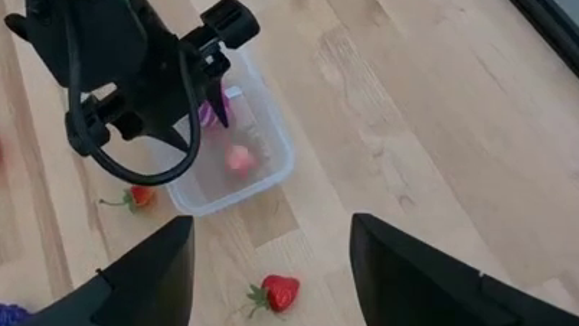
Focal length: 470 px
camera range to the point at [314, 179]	46.8 cm.
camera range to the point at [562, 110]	46.9 cm.
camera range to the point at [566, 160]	45.2 cm.
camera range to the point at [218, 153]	48.7 cm.
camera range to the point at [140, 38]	26.1 cm.
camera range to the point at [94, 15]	24.2 cm.
